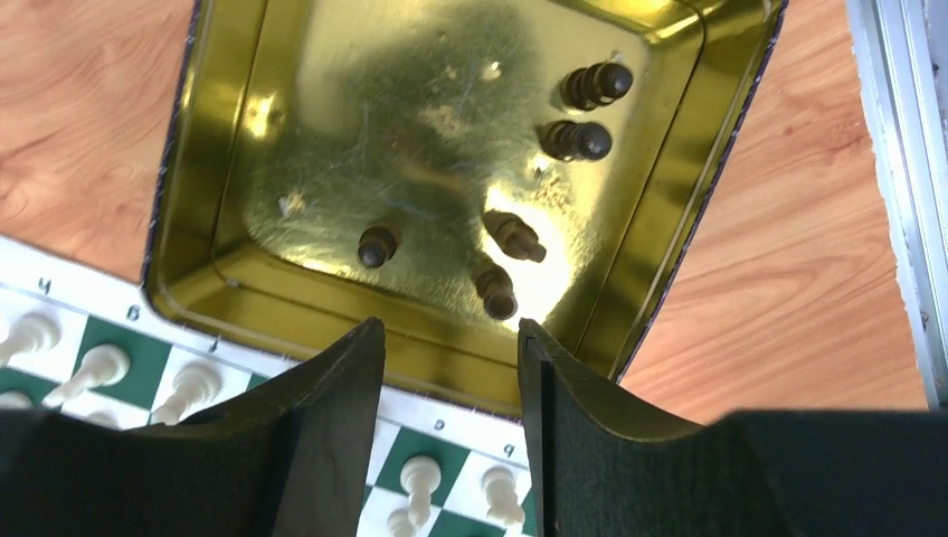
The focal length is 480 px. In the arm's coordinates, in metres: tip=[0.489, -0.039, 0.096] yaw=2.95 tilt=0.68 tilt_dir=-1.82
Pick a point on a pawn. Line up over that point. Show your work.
Pawn: at (106, 364)
Going straight down, the gripper lands at: (449, 279)
Error right in the picture ≈ -0.151 m
Error up in the picture ≈ -0.034 m
Picture right, in the arm's axes = (cos(yaw), sin(yaw)) = (cos(2.95), sin(2.95)) = (-0.982, 0.190)
Picture up, in the arm's axes = (-sin(yaw), cos(yaw)) = (-0.190, -0.982)
Move = error right * picture right + error up * picture up = -0.151 * (-0.982, 0.190) + (-0.034) * (-0.190, -0.982) = (0.155, 0.005) m
Goal = tip + move = (0.489, -0.039) + (0.155, 0.005) = (0.644, -0.034) m
Distance to move = sqrt(0.155^2 + 0.005^2) = 0.155 m
Already lined up (within 0.02 m)? 0.155 >= 0.02, so no
